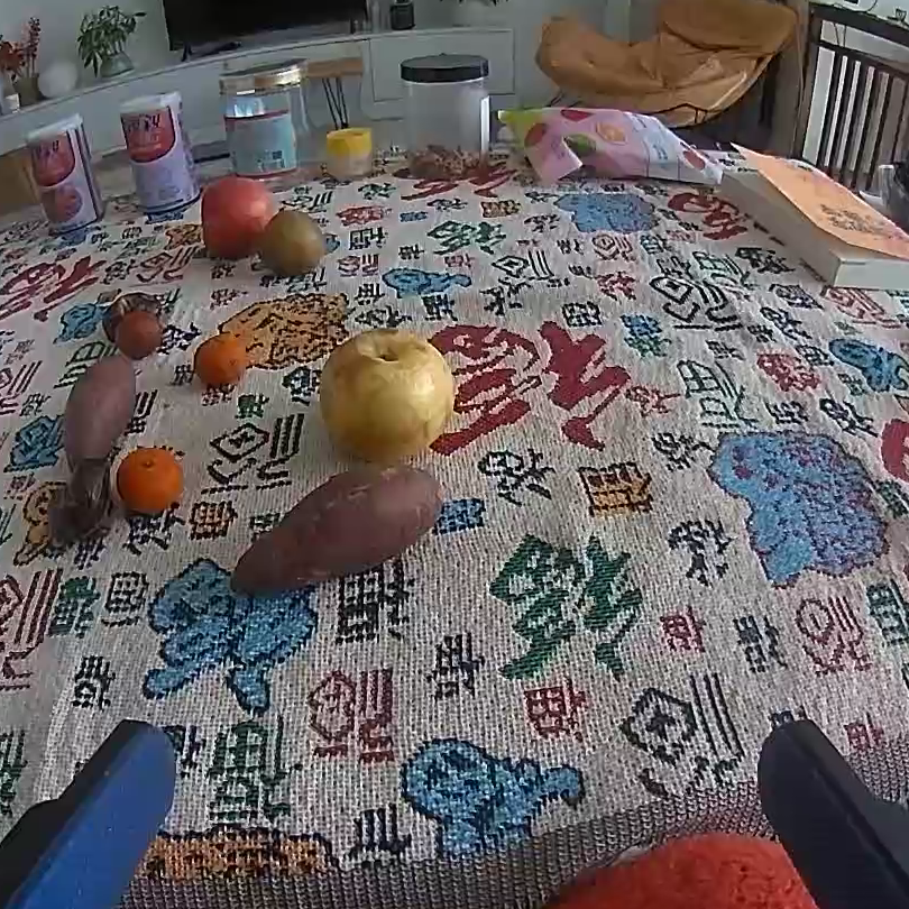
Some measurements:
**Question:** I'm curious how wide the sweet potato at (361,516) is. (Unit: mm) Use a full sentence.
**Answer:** The width of the sweet potato at (361,516) is 36 mm.

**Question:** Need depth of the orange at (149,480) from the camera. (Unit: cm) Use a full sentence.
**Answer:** The z-distance from the camera to the orange at (149,480) is 30.3 cm.

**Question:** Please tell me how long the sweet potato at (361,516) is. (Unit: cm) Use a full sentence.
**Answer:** A ruler laid along the sweet potato at (361,516) would read about 9.1 cm.

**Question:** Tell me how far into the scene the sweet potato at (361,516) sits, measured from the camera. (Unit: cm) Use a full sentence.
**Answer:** The sweet potato at (361,516) lies at roughly 26.6 cm from the camera.

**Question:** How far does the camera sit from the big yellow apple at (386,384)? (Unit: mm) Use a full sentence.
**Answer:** In this image, the depth of the big yellow apple at (386,384) is roughly 299 mm.

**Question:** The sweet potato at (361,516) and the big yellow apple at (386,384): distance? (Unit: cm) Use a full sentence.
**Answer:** The distance from the sweet potato at (361,516) to the big yellow apple at (386,384) is 6.7 cm.

